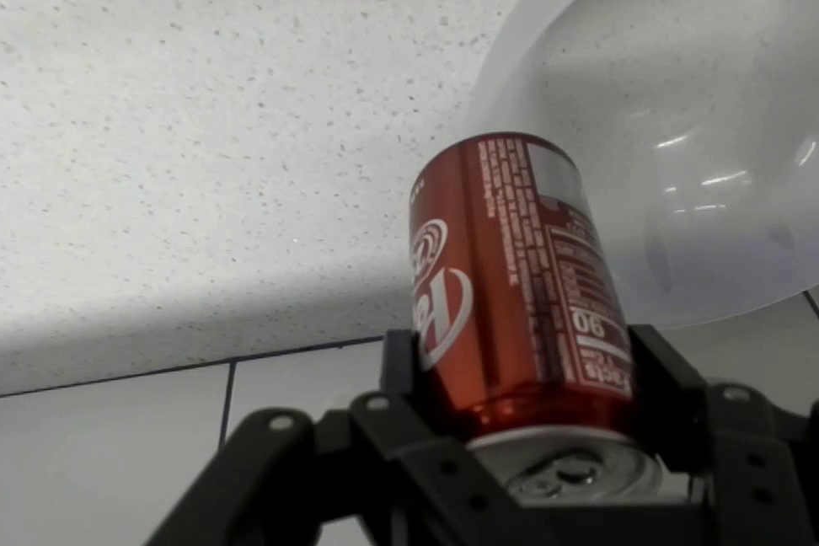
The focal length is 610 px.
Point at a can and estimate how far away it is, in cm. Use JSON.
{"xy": [522, 350], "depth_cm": 13.5}
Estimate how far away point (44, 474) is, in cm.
43.0
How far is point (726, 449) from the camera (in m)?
0.10
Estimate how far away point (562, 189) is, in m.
0.17
